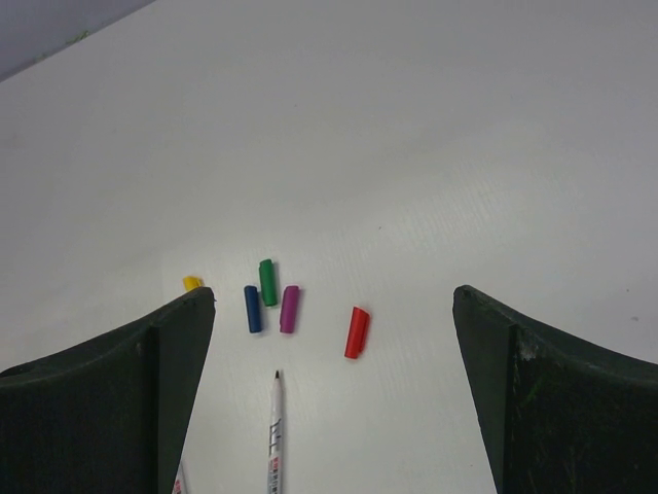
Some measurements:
- In a mirrored copy of this image, which would be further right, the red cap at pixel (360, 323) or the dark blue cap at pixel (252, 301)?
= the dark blue cap
- Suppose a tracker confused the two and placed the red cap at pixel (360, 323) at the dark blue cap at pixel (252, 301)'s location. In the image, is its error toward the right or left?
= left
